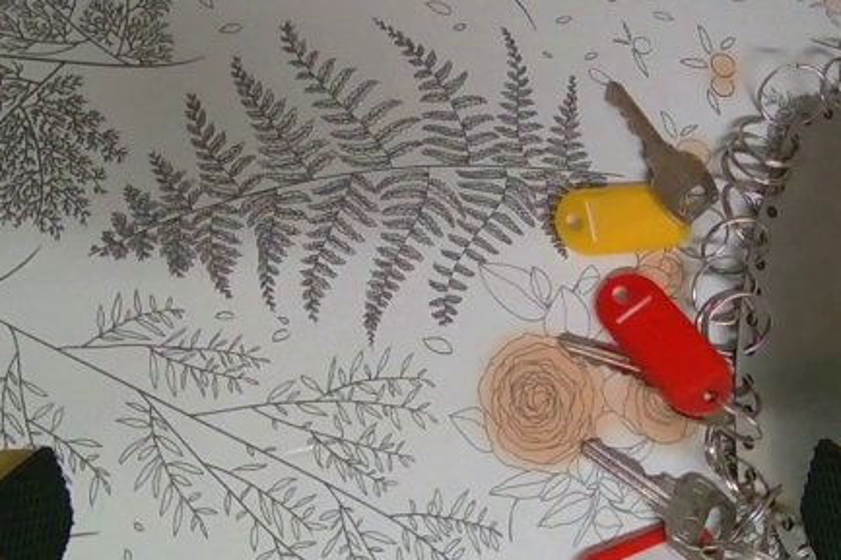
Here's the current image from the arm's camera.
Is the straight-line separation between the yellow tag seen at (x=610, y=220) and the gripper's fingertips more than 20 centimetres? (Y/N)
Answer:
N
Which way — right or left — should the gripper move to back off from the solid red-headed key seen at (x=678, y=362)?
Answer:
left
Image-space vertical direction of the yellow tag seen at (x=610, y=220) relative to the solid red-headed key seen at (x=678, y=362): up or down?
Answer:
up
